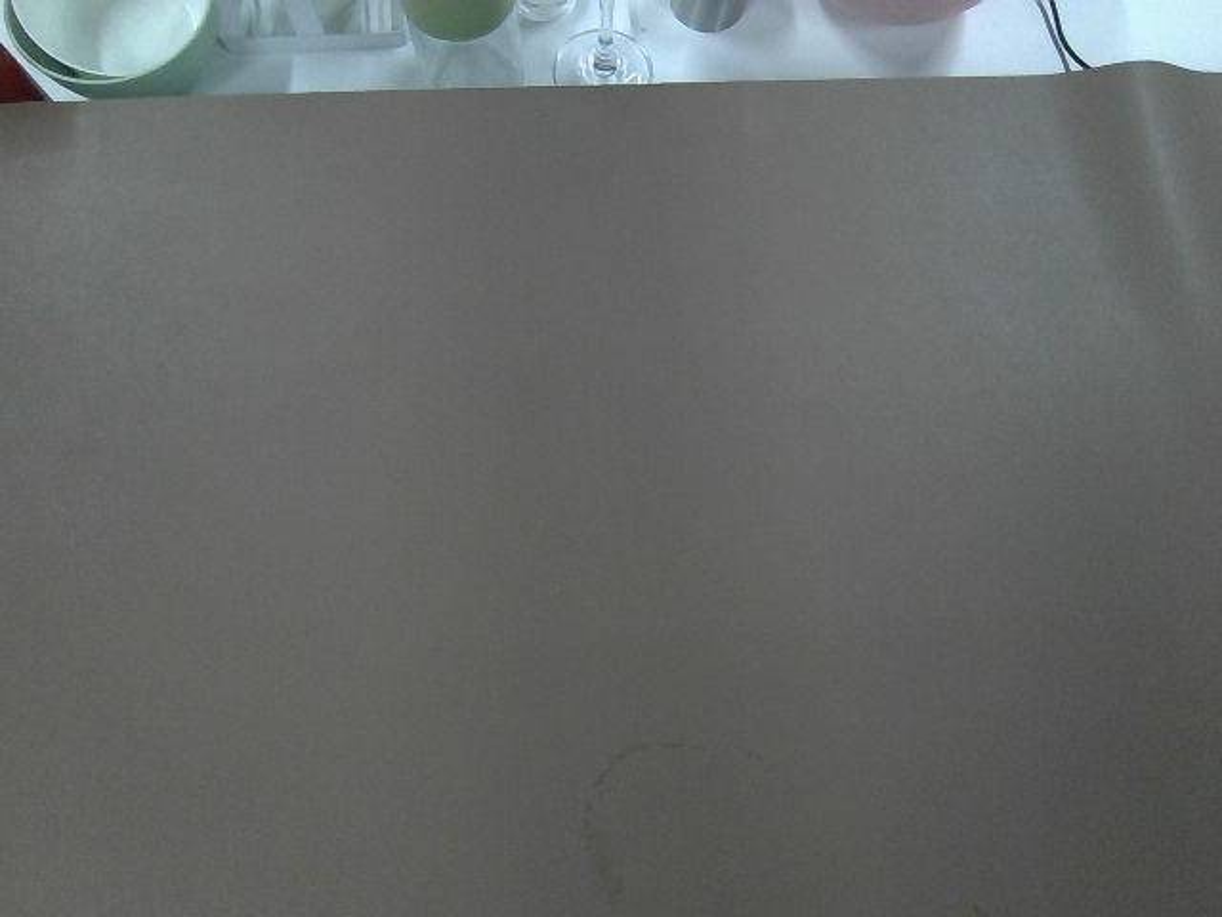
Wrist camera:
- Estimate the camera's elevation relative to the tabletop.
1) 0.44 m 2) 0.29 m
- 1
